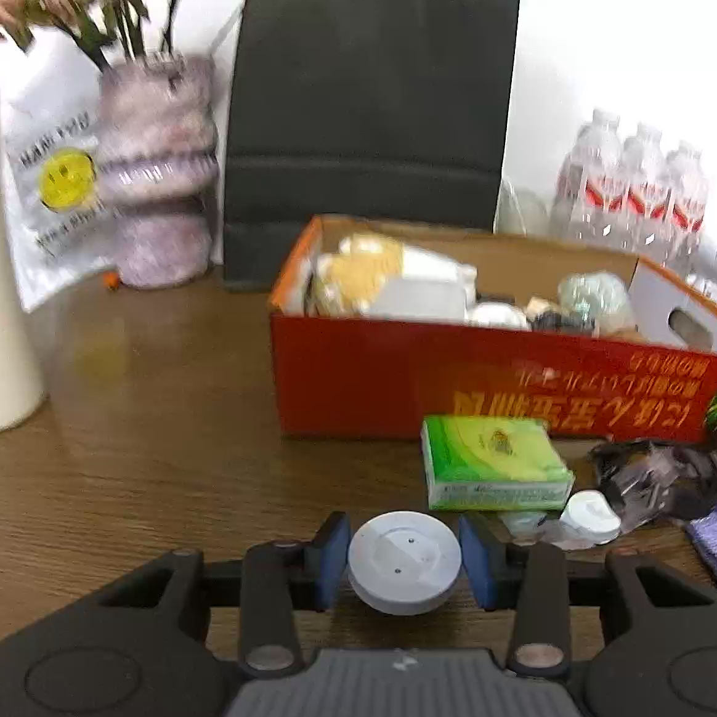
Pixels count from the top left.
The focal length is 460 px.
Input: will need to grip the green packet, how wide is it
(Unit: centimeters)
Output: 6.7
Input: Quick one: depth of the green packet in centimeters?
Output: 20.4
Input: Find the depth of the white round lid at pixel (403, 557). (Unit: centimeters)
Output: 12.6
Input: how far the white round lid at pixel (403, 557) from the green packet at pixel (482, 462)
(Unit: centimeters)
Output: 8.7
